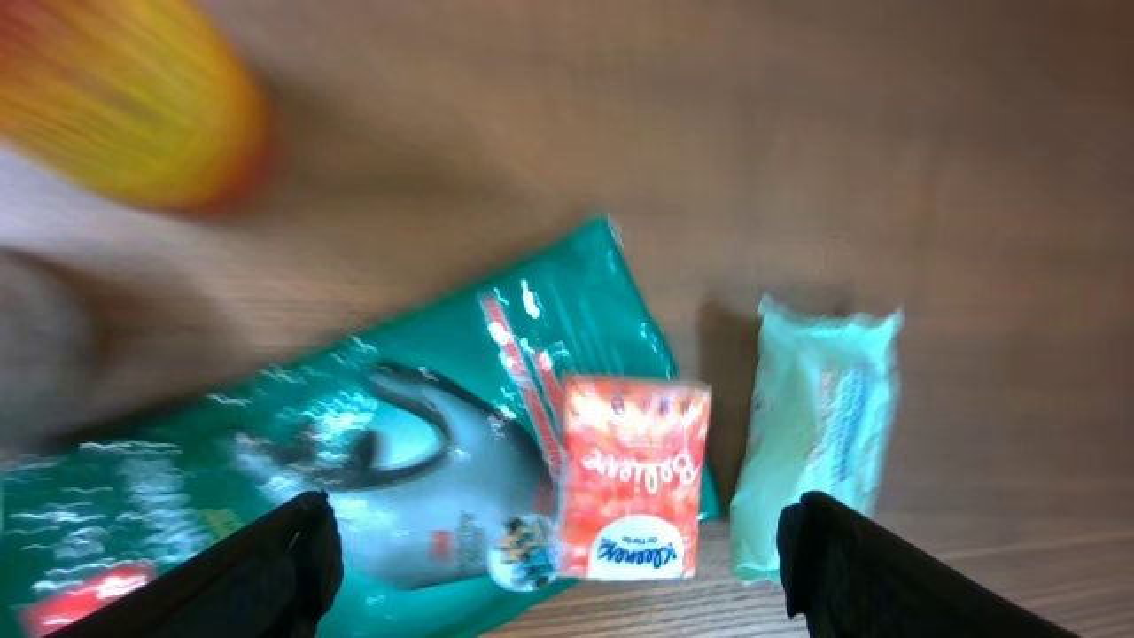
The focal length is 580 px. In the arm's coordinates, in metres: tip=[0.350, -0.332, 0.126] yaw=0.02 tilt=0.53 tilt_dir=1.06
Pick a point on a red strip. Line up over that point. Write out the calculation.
Red strip: at (493, 311)
Where the gripper would land: (468, 407)
Offset right in the image ≈ 0.009 m
Offset up in the image ≈ 0.036 m
Image right, in the arm's axes = (cos(yaw), sin(yaw)) = (cos(0.02), sin(0.02)) = (1.000, 0.020)
Image up, in the arm's axes = (-sin(yaw), cos(yaw)) = (-0.020, 1.000)
Move = offset right * image right + offset up * image up = 0.009 * (1.000, 0.020) + 0.036 * (-0.020, 1.000) = (0.008, 0.036) m
Goal = tip + move = (0.350, -0.332) + (0.008, 0.036) = (0.358, -0.296) m
Distance to move = sqrt(0.008^2 + 0.036^2) = 0.037 m
Lined up to begin with (within 0.02 m)? 0.037 >= 0.02, so no
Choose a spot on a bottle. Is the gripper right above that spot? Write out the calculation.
Bottle: at (132, 96)
Where the gripper would land: (468, 407)
Offset right in the image ≈ -0.082 m
Offset up in the image ≈ 0.080 m
Image right, in the arm's axes = (cos(yaw), sin(yaw)) = (cos(0.02), sin(0.02)) = (1.000, 0.020)
Image up, in the arm's axes = (-sin(yaw), cos(yaw)) = (-0.020, 1.000)
Move = offset right * image right + offset up * image up = -0.082 * (1.000, 0.020) + 0.080 * (-0.020, 1.000) = (-0.084, 0.078) m
Goal = tip + move = (0.350, -0.332) + (-0.084, 0.078) = (0.266, -0.254) m
Distance to move = sqrt((-0.084)^2 + 0.078^2) = 0.115 m
Lined up (within 0.02 m)? 0.115 >= 0.02, so no
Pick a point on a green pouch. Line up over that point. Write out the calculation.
Green pouch: at (824, 397)
Where the gripper would land: (468, 407)
Offset right in the image ≈ 0.139 m
Offset up in the image ≈ 0.003 m
Image right, in the arm's axes = (cos(yaw), sin(yaw)) = (cos(0.02), sin(0.02)) = (1.000, 0.020)
Image up, in the arm's axes = (-sin(yaw), cos(yaw)) = (-0.020, 1.000)
Move = offset right * image right + offset up * image up = 0.139 * (1.000, 0.020) + 0.003 * (-0.020, 1.000) = (0.139, 0.006) m
Goal = tip + move = (0.350, -0.332) + (0.139, 0.006) = (0.489, -0.326) m
Distance to move = sqrt(0.139^2 + 0.006^2) = 0.139 m
Lined up to begin with (within 0.02 m)? 0.139 >= 0.02, so no
